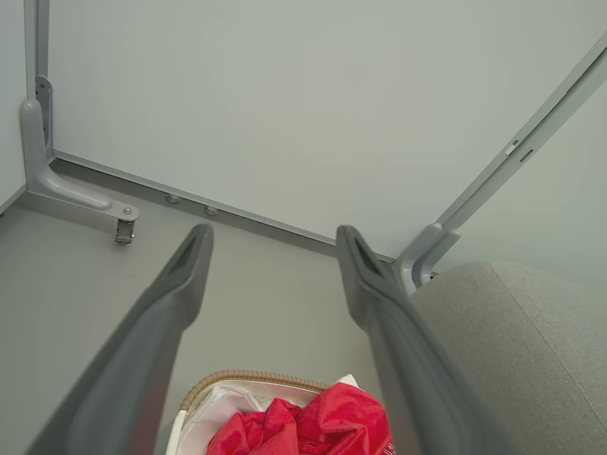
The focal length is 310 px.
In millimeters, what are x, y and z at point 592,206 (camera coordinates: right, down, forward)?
(732, -52, 851)

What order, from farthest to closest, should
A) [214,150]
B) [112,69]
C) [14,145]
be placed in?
[214,150] → [112,69] → [14,145]

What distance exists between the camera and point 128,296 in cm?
50.1

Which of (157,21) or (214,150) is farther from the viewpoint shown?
(214,150)

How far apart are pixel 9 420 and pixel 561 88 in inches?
41.24

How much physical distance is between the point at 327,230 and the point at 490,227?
1.405 feet

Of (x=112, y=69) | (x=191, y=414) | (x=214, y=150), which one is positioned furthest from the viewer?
(x=214, y=150)

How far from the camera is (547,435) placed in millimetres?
405

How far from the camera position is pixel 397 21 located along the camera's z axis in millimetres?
538

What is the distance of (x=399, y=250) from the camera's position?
90.2 centimetres

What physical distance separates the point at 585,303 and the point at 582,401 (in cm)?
23.1

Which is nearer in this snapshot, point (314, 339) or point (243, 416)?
point (243, 416)

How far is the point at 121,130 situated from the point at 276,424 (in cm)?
59.5

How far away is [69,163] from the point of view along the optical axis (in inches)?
25.02

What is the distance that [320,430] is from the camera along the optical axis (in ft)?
1.241

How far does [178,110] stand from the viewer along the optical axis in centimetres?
58.7

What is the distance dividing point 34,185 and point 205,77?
1.223ft

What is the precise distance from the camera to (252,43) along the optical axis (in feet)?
1.742

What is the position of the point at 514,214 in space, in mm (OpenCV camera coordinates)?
(532, -33, 850)

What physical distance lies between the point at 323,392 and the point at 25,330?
1.372 feet

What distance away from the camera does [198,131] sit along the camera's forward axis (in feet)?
2.035

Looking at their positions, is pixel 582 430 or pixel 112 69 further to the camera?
pixel 112 69

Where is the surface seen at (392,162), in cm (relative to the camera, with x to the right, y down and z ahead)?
(19.8, -14.5, 72.6)
